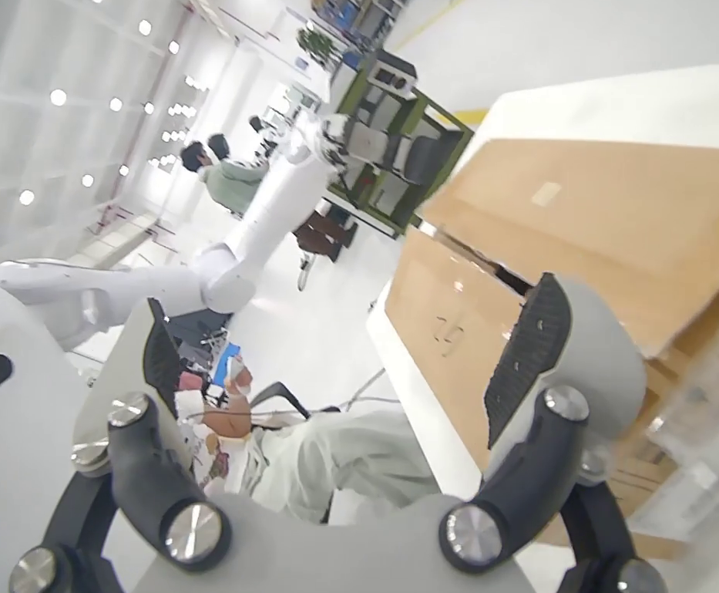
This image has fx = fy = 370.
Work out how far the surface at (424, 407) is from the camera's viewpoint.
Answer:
Approximately 58.8 cm.
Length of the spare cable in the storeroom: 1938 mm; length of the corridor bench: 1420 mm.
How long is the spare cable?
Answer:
The spare cable is 1938 mm long.
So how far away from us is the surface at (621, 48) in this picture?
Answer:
It's roughly 134.2 cm from the lens.
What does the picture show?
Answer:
It shows a robot gripper's view of a cardboard box on a white table, with a white robot arm and people in a bright workspace.
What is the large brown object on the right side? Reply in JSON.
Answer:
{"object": "cardboard box"}
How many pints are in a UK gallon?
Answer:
Eight pints
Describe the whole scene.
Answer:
A two-fingered gripper points toward a cardboard box on a white table in a bright, tilted view of a large indoor workspace. A white robot arm reaches across the left side, and a person in light-coloured trousers sits near the bottom. More people and a green shelving unit are in the background.
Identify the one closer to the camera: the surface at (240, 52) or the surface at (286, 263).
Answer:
I'd say the surface at (286, 263).
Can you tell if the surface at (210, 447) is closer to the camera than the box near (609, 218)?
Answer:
no
